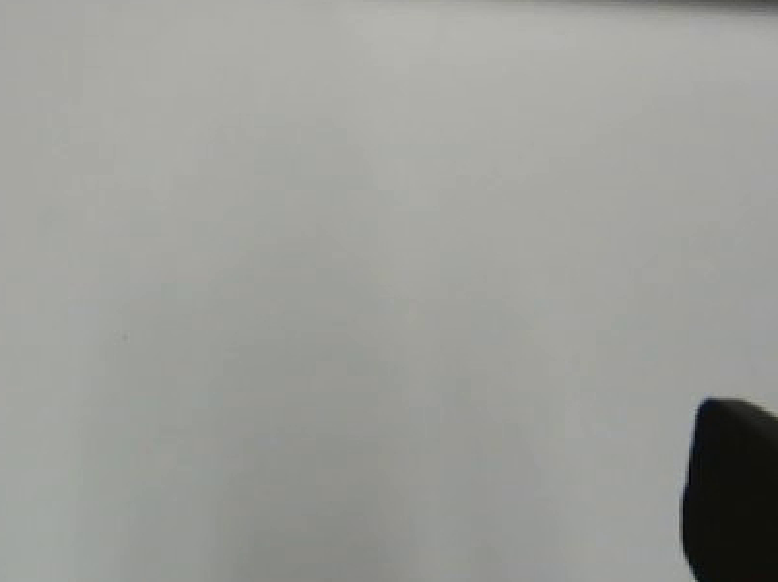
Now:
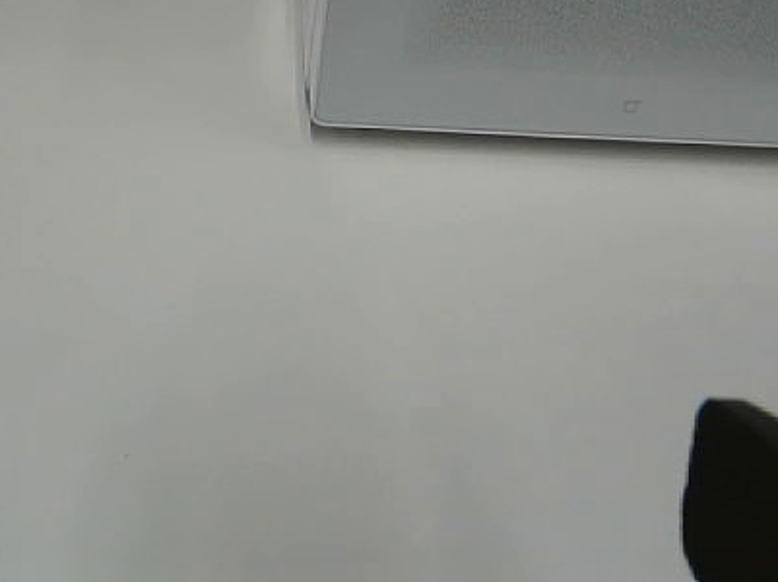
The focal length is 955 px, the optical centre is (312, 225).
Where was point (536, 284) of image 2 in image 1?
[562, 146]
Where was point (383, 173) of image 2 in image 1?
[401, 22]
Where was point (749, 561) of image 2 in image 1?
on the gripper
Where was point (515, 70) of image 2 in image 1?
out of view
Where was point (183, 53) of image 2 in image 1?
out of view
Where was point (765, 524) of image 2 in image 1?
on the gripper
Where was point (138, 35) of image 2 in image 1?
out of view
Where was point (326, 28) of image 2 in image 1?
out of view
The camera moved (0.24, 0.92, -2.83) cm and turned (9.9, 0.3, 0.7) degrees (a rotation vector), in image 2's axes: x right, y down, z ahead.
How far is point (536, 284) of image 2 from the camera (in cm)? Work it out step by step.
Match in image 1: (562, 146)
Lens distortion: small
Without the rotation = (562, 146) rotated by (-9.9, -0.3, -0.7) degrees = (557, 308)
Disparity in y = 308 - 284 = 24 px
Pixels from centre = 308 - 225 = 83 px
Depth = (focal length * move down - pixels from centre * move ahead) / disparity = (955 * 0.92 - 83 * (-2.83)) / 24 = (878.6 - (-234.89)) / 24 = 1113.49 / 24 = 46.4 cm
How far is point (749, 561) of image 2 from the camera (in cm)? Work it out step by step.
Match in image 1: it moves with the camera, so can't triangulate
Estimated depth ≈ 10.7 cm
